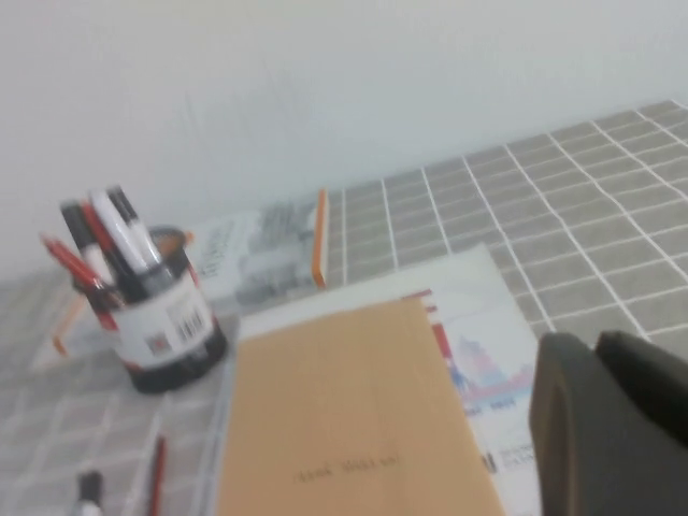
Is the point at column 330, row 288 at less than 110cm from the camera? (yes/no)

Yes.

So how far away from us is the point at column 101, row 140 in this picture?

About 77.4cm.

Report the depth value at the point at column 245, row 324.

That's 52.7cm.

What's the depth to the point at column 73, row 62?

72.7cm or so.

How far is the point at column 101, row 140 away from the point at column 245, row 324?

About 37.5cm.

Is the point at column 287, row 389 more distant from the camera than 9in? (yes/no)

Yes.

